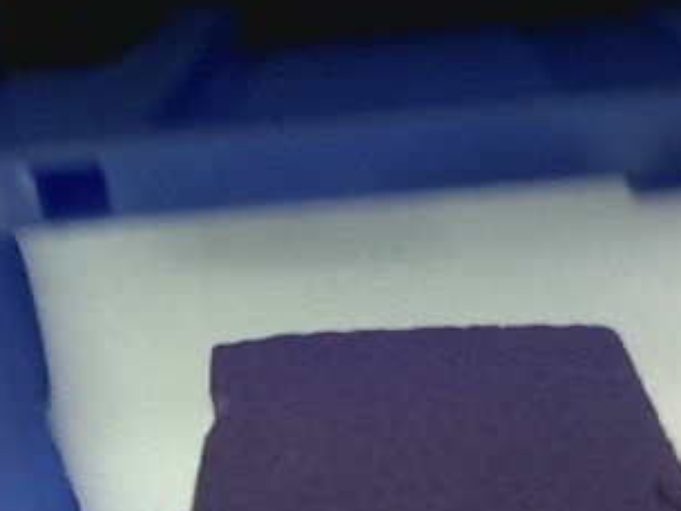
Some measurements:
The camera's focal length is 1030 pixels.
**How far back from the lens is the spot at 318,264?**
29.3 centimetres from the camera.

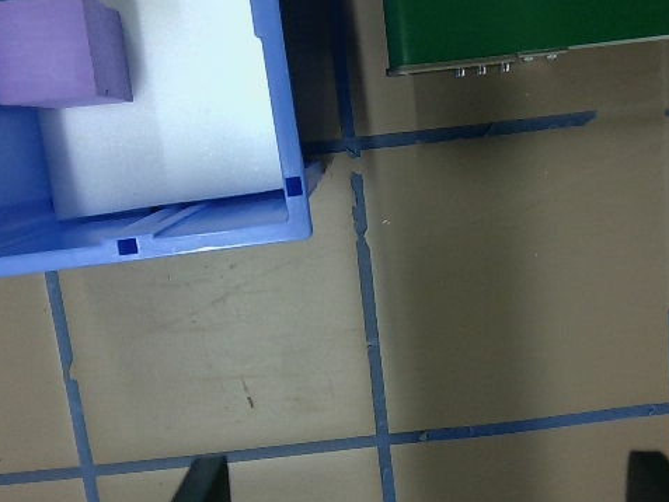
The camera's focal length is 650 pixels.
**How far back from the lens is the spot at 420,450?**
52.3 centimetres from the camera.

